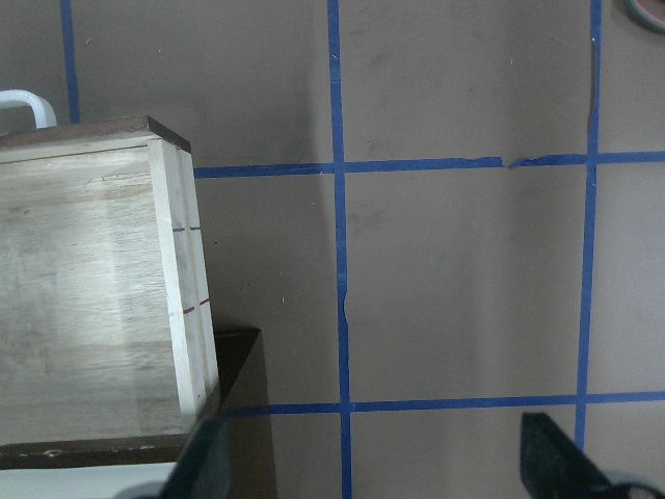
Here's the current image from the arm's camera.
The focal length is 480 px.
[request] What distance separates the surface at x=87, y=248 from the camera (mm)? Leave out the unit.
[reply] 343
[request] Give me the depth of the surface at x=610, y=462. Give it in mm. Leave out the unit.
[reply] 498
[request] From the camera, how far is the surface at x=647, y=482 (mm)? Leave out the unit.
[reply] 501
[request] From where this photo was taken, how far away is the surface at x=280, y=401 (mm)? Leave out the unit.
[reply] 487
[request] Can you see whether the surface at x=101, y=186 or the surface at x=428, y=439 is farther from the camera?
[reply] surface at x=428, y=439
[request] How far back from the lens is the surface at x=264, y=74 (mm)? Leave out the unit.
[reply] 441
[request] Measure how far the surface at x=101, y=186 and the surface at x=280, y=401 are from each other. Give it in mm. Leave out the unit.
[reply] 269
